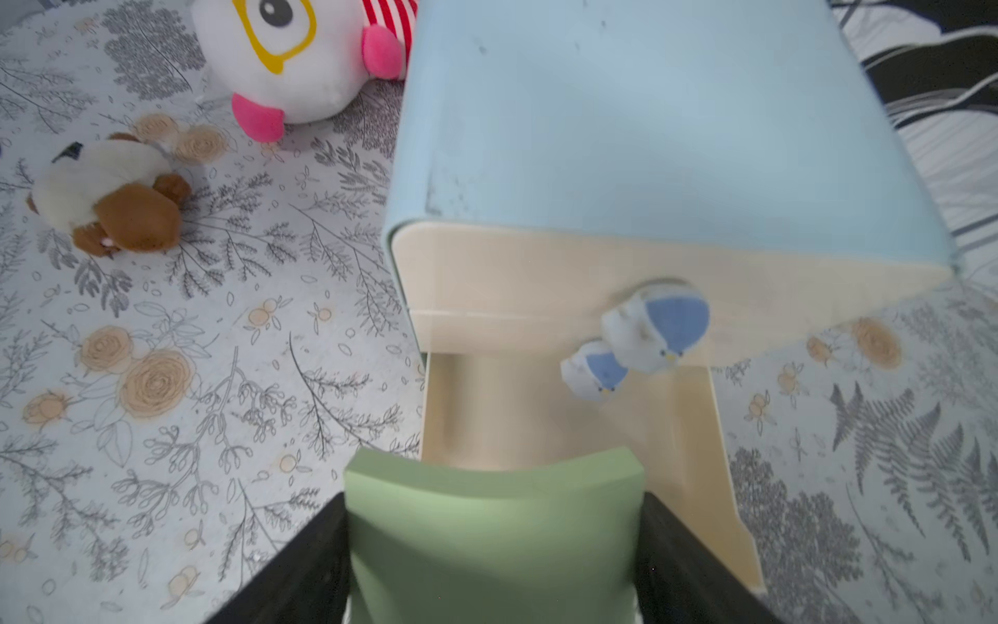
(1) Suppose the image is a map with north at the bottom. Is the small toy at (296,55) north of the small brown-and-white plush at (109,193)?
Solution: no
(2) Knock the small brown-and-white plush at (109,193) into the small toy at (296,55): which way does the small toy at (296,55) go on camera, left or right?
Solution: right
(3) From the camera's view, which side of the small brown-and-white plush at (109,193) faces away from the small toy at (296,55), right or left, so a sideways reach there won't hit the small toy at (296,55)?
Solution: left
